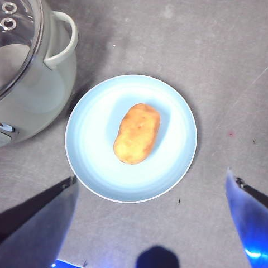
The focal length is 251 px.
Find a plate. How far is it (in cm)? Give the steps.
Position in the image: (93, 162)
Endpoints: (65, 139), (196, 139)
Span in pixels = 196 − 65 = 131 px
Physical span ≈ 20.0 cm
Distance = focal length × physical span ÷ span in pixels = 251 × 20.0 ÷ 131 = 38.3 cm
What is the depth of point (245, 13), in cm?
45.1
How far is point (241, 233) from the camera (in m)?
0.096
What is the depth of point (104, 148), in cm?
39.9
